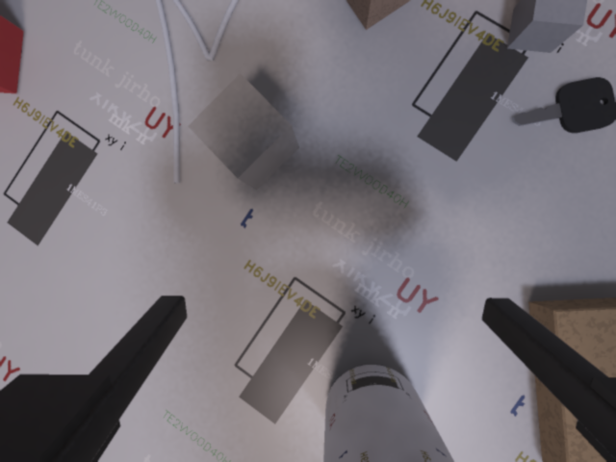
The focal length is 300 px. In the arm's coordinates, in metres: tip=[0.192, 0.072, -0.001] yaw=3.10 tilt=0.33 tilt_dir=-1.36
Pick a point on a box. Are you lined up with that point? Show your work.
Box: pixel (593, 343)
Where the gripper would land: (333, 277)
Offset right in the image ≈ 0.124 m
Offset up in the image ≈ -0.027 m
Image right, in the arm's axes = (cos(yaw), sin(yaw)) = (cos(3.10), sin(3.10)) = (-0.999, 0.042)
Image up, in the arm's axes = (-sin(yaw), cos(yaw)) = (-0.042, -0.999)
Move = offset right · image right + offset up · image up = 0.124 · (-0.999, 0.042) + (-0.027) · (-0.042, -0.999) = (-0.123, 0.032) m
Goal = tip + move = (0.192, 0.072) + (-0.123, 0.032) = (0.069, 0.104) m
Distance to move = √((-0.123)² + 0.032²) = 0.127 m
Lined up (within 0.02 m)? 0.127 ≥ 0.02, so no
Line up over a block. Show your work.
Block: pixel (245, 133)
Where the gripper would land: (333, 277)
Offset right in the image ≈ -0.042 m
Offset up in the image ≈ 0.073 m
Image right, in the arm's axes = (cos(yaw), sin(yaw)) = (cos(3.10), sin(3.10)) = (-0.999, 0.042)
Image up, in the arm's axes = (-sin(yaw), cos(yaw)) = (-0.042, -0.999)
Move = offset right · image right + offset up · image up = -0.042 · (-0.999, 0.042) + 0.073 · (-0.042, -0.999) = (0.039, -0.075) m
Goal = tip + move = (0.192, 0.072) + (0.039, -0.075) = (0.231, -0.003) m
Distance to move = √(0.039² + (-0.075)²) = 0.085 m
Lined up before moving (within 0.02 m)? 0.085 ≥ 0.02, so no
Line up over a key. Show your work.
Key: pixel (577, 107)
Where the gripper would land: (333, 277)
Offset right in the image ≈ 0.132 m
Offset up in the image ≈ 0.095 m
Image right, in the arm's axes = (cos(yaw), sin(yaw)) = (cos(3.10), sin(3.10)) = (-0.999, 0.042)
Image up, in the arm's axes = (-sin(yaw), cos(yaw)) = (-0.042, -0.999)
Move = offset right · image right + offset up · image up = 0.132 · (-0.999, 0.042) + 0.095 · (-0.042, -0.999) = (-0.136, -0.089) m
Goal = tip + move = (0.192, 0.072) + (-0.136, -0.089) = (0.056, -0.017) m
Distance to move = √((-0.136)² + (-0.089)²) = 0.163 m
Lined up before moving (within 0.02 m)? 0.163 ≥ 0.02, so no
